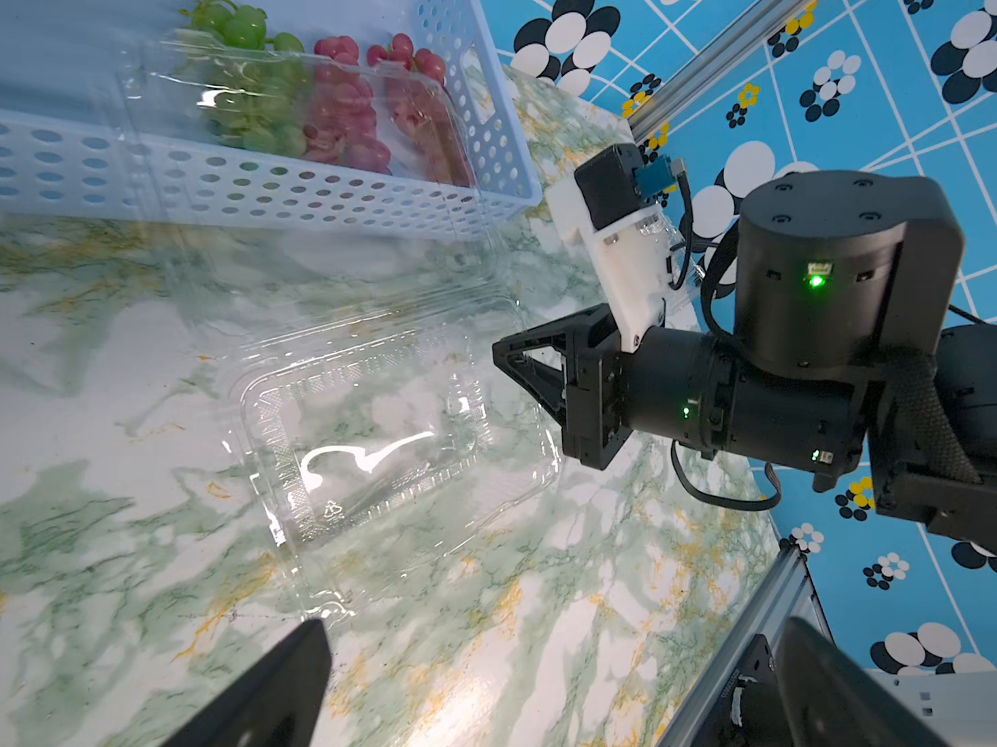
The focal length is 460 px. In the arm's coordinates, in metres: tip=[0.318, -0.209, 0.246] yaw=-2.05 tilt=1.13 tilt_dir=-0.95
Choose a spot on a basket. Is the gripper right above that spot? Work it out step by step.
Basket: at (7, 92)
Going straight down, the gripper lands at: (248, 636)
Gap right in the image: about -0.174 m
Gap up in the image: about 0.237 m
Image right, in the arm's axes = (cos(yaw), sin(yaw)) = (cos(-2.05), sin(-2.05)) = (-0.461, -0.887)
Image up, in the arm's axes = (-sin(yaw), cos(yaw)) = (0.887, -0.461)
Move = gap right * image right + gap up * image up = -0.174 * (-0.461, -0.887) + 0.237 * (0.887, -0.461) = (0.290, 0.045) m
New position = tip + move = (0.318, -0.209) + (0.290, 0.045) = (0.608, -0.164) m
Length of the move = sqrt(0.290^2 + 0.045^2) = 0.293 m
Lined up (within 0.02 m)? 0.293 >= 0.02, so no
